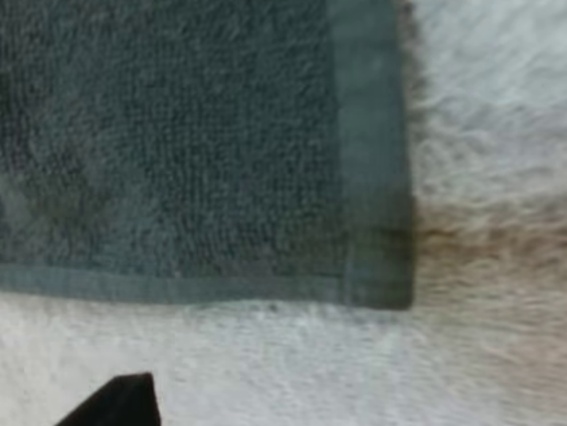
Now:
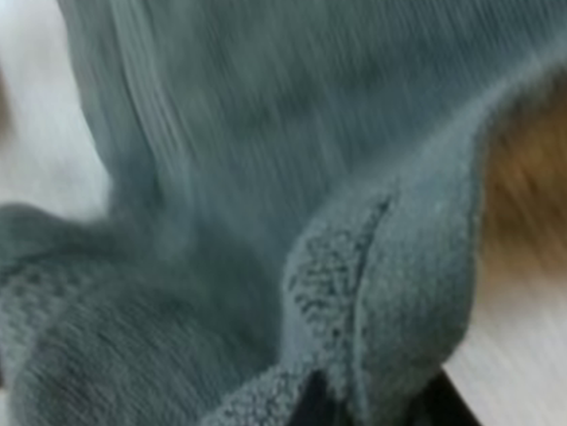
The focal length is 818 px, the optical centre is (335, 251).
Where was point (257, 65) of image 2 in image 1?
out of view
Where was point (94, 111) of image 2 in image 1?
out of view
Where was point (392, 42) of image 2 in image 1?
out of view
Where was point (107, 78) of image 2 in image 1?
out of view
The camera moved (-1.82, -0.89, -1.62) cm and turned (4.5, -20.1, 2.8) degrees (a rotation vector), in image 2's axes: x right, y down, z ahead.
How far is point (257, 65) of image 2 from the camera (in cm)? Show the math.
In image 1: out of view, so can't triangulate
Estimated depth ≈ 29.4 cm
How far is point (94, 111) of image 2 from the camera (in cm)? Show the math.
In image 1: out of view, so can't triangulate
Estimated depth ≈ 36.3 cm
